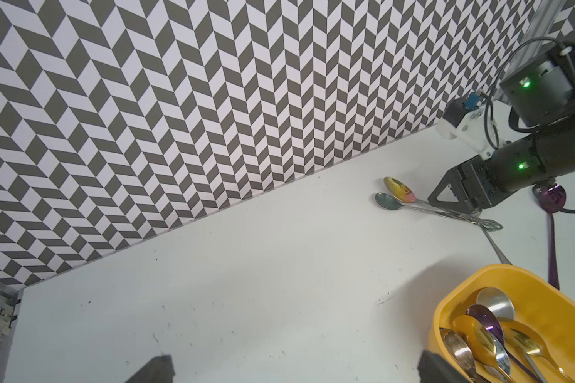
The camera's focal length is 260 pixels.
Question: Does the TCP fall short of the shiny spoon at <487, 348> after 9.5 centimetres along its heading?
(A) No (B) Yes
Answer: (B) Yes

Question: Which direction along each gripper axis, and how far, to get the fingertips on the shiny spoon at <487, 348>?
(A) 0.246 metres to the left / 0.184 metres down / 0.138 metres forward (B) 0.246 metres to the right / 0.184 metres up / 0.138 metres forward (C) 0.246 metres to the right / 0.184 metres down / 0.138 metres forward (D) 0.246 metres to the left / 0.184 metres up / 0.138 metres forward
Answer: (C) 0.246 metres to the right / 0.184 metres down / 0.138 metres forward

